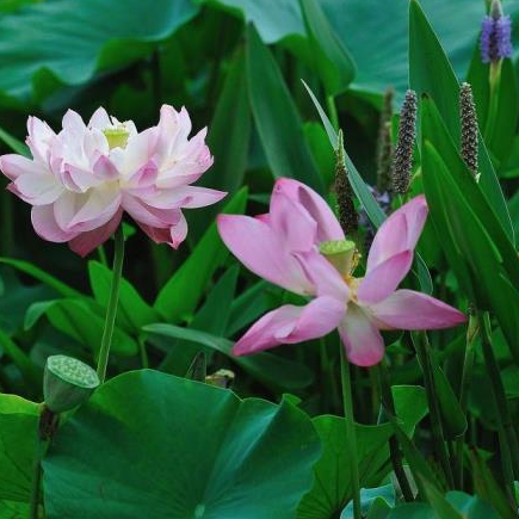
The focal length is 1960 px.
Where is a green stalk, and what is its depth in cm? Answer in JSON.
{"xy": [505, 414], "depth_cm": 151.8}
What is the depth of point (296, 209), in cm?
142.7
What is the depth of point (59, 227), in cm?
153.6
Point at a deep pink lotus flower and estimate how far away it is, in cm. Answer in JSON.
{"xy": [328, 275], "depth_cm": 140.2}
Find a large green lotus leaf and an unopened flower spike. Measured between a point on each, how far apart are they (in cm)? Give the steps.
Large green lotus leaf: pixel (356, 5), depth: about 239.9 cm
Unopened flower spike: pixel (405, 147), depth: about 147.3 cm
Difference across the image: about 18.3 cm
Depth difference = 239.9 - 147.3 = 92.6 cm
Total distance = sqrt(difference across the image^2 + depth difference^2) = sqrt(18.3^2 + 92.6^2) = 94.4 cm
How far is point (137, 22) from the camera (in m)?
2.39
